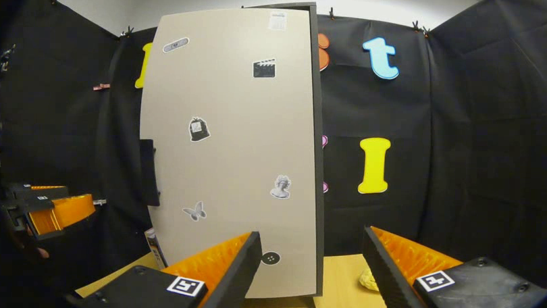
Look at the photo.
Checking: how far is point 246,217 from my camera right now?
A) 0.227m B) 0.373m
B
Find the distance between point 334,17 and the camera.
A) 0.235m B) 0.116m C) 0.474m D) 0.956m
D
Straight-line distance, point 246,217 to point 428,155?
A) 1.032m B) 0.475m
A
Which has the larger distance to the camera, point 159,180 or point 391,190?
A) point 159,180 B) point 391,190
B
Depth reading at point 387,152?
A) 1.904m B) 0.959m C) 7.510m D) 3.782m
B
